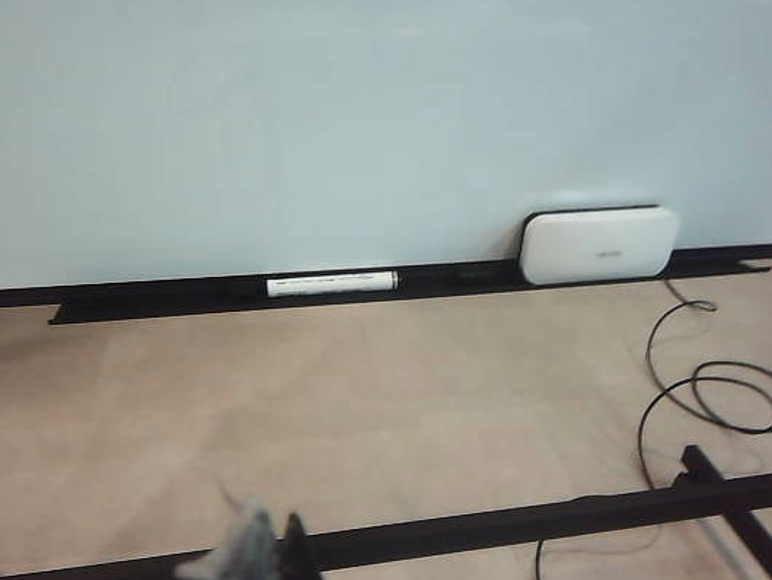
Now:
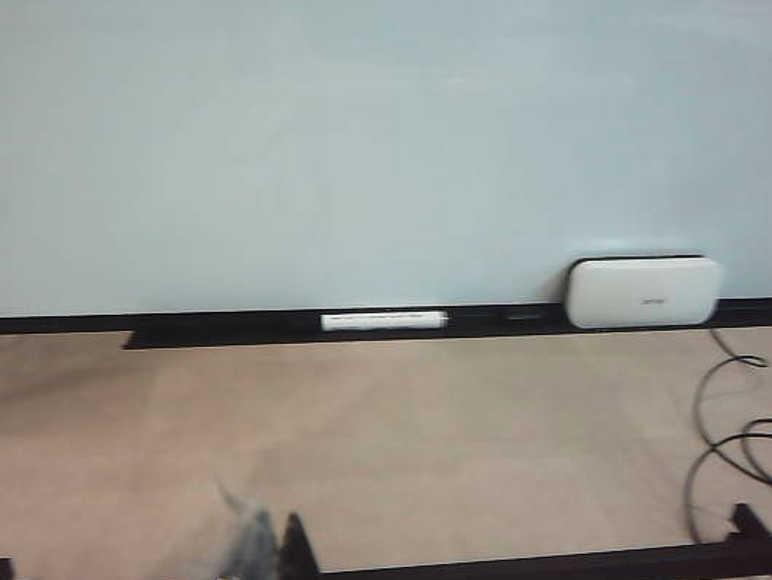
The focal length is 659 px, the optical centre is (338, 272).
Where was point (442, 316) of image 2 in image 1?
[393, 277]
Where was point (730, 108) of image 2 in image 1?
[687, 49]
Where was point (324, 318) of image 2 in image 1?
[268, 283]
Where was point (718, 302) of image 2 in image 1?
[673, 253]
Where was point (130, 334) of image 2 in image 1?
[59, 307]
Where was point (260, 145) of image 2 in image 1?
[188, 96]
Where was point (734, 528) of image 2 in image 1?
[684, 468]
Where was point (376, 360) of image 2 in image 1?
[334, 319]
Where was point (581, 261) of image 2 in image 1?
[536, 215]
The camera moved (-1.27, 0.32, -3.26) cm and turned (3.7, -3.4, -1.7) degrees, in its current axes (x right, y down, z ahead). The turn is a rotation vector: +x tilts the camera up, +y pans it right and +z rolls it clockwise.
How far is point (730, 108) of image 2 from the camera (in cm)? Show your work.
Same point in image 1: (687, 49)
Lens distortion: small
With the camera's turn undone = (687, 49) rotated by (-3.7, 3.4, 1.7) degrees = (737, 100)
Shift in y = 100 - 108 = -8 px, too small to triangulate
Estimated depth ≈ 52.6 cm
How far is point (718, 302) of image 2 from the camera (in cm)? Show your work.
Same point in image 1: (673, 253)
Lens distortion: small
With the camera's turn undone = (673, 253) rotated by (-3.7, 3.4, 1.7) degrees = (724, 307)
Shift in x = 724 - 718 = 6 px, too small to triangulate
Estimated depth ≈ 60.8 cm
